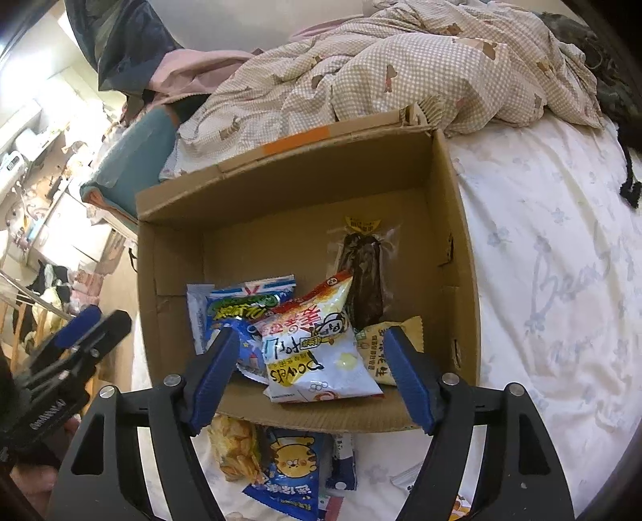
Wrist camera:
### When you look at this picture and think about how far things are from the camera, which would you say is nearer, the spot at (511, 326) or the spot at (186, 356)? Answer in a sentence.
The spot at (511, 326) is closer to the camera.

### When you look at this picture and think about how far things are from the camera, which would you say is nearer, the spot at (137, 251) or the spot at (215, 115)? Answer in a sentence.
The spot at (137, 251) is closer to the camera.

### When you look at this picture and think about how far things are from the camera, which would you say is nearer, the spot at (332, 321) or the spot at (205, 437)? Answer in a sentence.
The spot at (332, 321) is closer to the camera.

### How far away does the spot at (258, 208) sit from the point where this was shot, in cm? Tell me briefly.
24.1 cm or so.

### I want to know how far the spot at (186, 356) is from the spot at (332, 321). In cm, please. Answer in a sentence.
I'd say 19.0 cm.

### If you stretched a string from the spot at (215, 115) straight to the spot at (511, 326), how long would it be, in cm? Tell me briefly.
Straight line: 72.8 cm.

